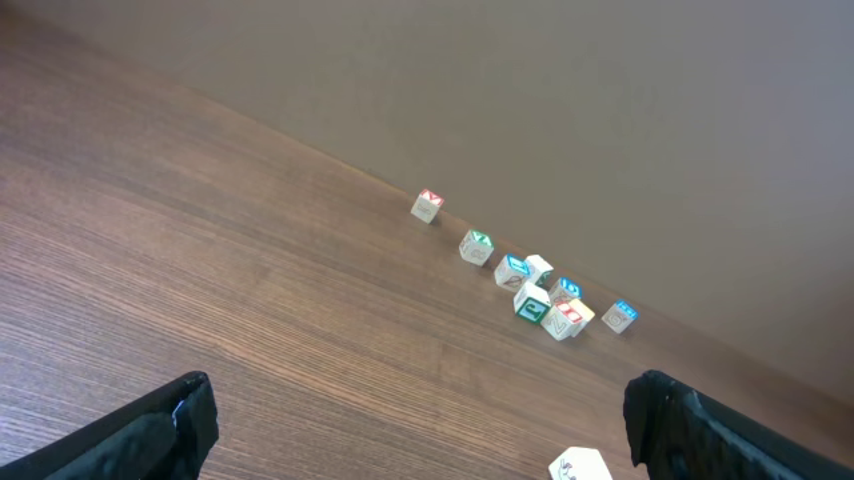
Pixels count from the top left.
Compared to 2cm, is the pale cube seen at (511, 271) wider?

Yes

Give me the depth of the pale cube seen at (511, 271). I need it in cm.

52.0

